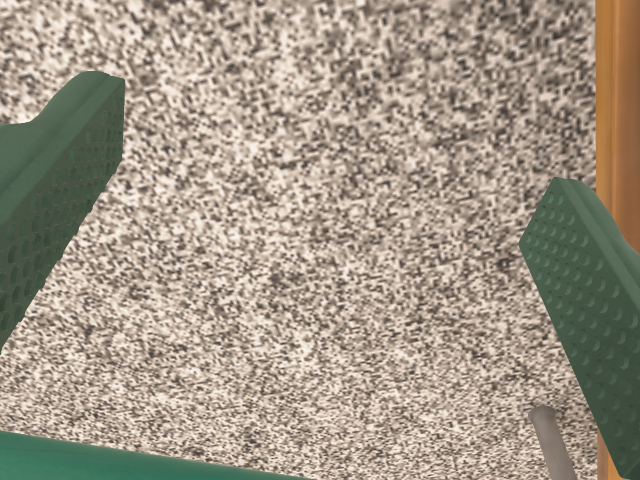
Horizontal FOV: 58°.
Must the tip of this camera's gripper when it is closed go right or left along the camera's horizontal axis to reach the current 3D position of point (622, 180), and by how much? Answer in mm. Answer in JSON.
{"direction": "right", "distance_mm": 132}

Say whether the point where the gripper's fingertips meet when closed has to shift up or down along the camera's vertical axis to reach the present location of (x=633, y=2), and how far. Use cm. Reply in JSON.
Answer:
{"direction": "up", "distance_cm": 7.2}

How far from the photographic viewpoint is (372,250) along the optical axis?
119.4 cm

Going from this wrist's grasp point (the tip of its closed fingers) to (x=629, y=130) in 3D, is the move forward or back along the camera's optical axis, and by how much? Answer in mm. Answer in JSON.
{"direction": "forward", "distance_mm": 104}

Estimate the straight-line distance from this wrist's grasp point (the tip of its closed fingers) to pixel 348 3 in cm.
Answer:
85.0

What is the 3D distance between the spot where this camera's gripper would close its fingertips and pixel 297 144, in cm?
92.9

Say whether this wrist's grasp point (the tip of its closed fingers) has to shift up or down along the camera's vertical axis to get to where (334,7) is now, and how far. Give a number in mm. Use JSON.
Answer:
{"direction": "up", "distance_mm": 349}

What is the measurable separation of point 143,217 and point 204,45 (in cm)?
37.6

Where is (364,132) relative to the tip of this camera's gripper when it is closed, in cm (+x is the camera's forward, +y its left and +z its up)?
(89.8, -7.5, 17.5)

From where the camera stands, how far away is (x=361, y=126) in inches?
40.80

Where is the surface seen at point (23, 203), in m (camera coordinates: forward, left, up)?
(0.090, 0.046, 0.006)

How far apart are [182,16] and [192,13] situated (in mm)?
17

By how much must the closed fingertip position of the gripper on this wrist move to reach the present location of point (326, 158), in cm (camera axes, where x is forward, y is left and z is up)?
(92.9, -0.8, 13.2)

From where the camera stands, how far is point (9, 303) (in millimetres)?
90

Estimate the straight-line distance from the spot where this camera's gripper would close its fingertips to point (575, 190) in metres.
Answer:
0.06

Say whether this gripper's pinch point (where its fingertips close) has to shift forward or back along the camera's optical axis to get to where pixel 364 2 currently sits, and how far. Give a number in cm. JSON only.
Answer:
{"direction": "forward", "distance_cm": 77.0}

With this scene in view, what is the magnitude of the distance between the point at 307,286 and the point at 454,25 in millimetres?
598

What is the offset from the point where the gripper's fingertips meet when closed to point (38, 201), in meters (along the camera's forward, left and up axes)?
(-0.052, 0.050, -0.012)

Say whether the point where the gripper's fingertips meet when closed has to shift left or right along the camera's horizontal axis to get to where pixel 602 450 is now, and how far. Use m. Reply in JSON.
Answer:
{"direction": "right", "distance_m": 0.187}

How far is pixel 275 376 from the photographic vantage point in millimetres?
1420
